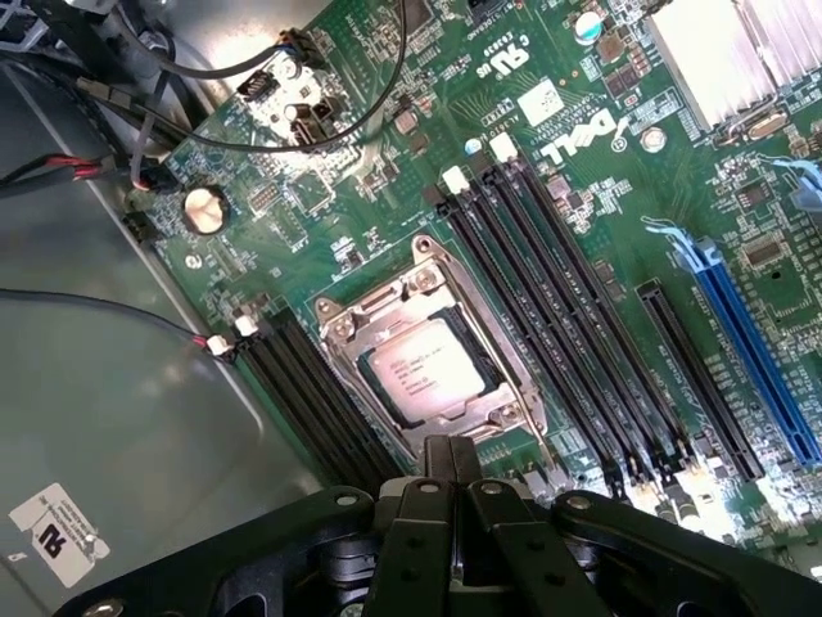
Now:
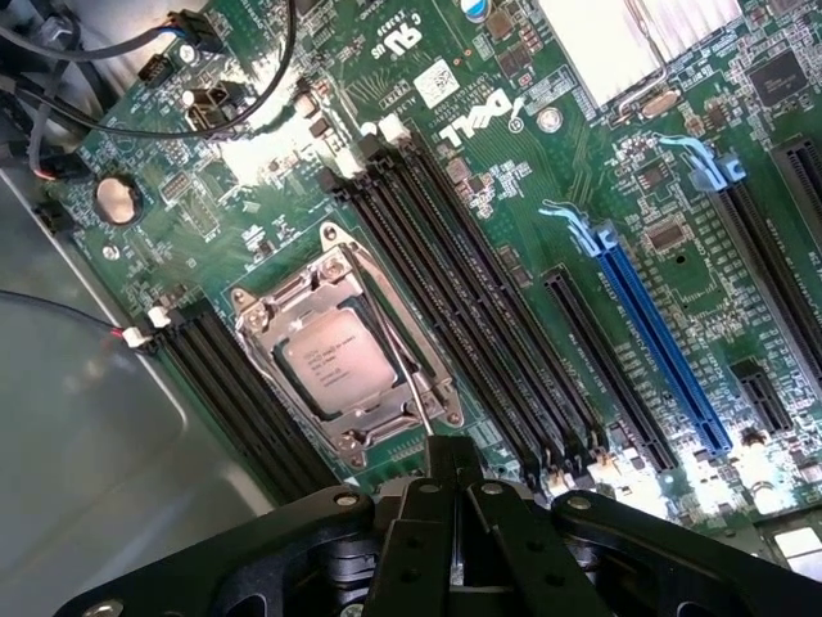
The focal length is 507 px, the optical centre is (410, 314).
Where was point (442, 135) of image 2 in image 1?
[543, 152]
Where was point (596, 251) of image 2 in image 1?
[700, 267]
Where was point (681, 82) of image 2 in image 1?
[788, 106]
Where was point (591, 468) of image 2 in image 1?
[679, 476]
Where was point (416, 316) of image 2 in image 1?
[506, 328]
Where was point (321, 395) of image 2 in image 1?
[406, 403]
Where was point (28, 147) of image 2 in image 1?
[131, 159]
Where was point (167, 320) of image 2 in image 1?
[254, 329]
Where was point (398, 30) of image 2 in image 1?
[506, 50]
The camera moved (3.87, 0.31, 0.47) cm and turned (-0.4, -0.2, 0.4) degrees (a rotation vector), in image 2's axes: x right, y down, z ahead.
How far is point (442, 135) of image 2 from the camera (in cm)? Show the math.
In image 1: (543, 152)
Lens distortion: small
With the camera's turn undone = (543, 152) rotated by (0.4, 0.2, -0.4) degrees = (544, 147)
Disparity in x = 544 − 442 = 102 px
Pixels from centre = 544 − 410 = 134 px
Depth = (focal length × move right − pixels from centre × move ahead) / disparity = (507 × 3.87 − 134 × 0.47) / 102 = (1962.09 − 62.98) / 102 = 1899.11 / 102 = 18.6 cm
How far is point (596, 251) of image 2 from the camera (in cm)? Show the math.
In image 1: (700, 267)
Lens distortion: small
With the camera's turn undone = (700, 267) rotated by (0.4, 0.2, -0.4) degrees = (702, 261)
Disparity in x = 702 − 596 = 106 px
Pixels from centre = 702 − 410 = 292 px
Depth = (focal length × move right − pixels from centre × move ahead) / disparity = (507 × 3.87 − 292 × 0.47) / 106 = (1962.09 − 137.24) / 106 = 1824.85 / 106 = 17.2 cm
